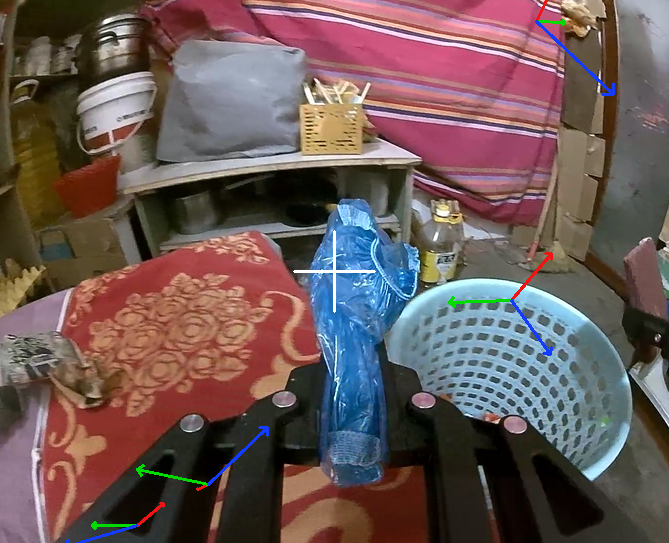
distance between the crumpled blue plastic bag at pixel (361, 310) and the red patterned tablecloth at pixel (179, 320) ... 27 centimetres
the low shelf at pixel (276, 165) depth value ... 66 centimetres
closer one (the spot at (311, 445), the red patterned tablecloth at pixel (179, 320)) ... the spot at (311, 445)
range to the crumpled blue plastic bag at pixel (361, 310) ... 10 centimetres
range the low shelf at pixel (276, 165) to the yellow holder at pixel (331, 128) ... 16 centimetres
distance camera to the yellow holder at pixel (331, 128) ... 66 centimetres
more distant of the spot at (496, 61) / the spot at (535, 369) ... the spot at (496, 61)
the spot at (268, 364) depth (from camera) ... 25 centimetres
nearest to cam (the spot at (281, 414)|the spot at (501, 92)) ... the spot at (281, 414)
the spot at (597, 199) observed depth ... 105 centimetres
